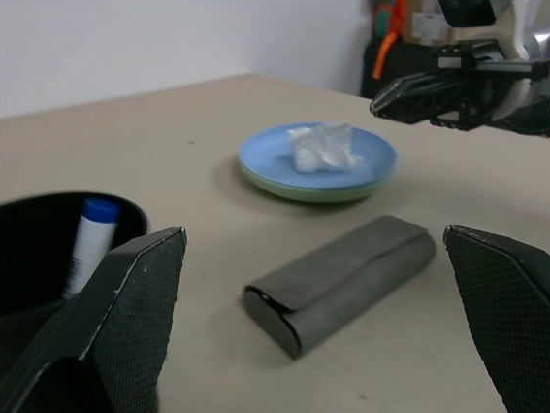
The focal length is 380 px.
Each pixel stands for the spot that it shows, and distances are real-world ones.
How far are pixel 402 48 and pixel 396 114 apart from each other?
90.6 cm

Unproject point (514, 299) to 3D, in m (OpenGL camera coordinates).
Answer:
(0.046, -0.018, -0.071)

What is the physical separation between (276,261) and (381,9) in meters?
1.042

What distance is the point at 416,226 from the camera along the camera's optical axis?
0.316m

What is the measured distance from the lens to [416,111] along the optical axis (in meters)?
0.285

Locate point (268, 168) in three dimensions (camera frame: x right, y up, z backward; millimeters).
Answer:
(-7, 43, -438)

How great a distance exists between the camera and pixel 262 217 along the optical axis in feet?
1.202

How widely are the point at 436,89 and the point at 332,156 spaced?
0.583 ft

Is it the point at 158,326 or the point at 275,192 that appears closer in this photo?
the point at 158,326

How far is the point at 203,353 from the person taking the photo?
22.8 cm

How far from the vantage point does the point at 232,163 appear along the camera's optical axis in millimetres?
473

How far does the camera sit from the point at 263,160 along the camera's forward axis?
1.495 ft

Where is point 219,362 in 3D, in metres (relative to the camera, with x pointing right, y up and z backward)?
(-0.032, -0.091, -0.222)

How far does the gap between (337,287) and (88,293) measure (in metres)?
0.209

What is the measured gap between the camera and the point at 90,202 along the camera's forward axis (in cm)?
18.2

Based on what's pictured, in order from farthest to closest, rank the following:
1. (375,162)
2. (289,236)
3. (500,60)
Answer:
(375,162)
(289,236)
(500,60)

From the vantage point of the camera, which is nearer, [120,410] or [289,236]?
[120,410]

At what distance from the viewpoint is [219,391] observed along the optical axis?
20.5 cm

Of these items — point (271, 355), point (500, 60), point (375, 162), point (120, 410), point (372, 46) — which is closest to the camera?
point (120, 410)

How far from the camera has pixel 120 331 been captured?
64 mm

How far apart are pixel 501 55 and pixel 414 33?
0.851 m

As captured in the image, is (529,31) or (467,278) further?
(529,31)

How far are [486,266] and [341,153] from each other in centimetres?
37.2
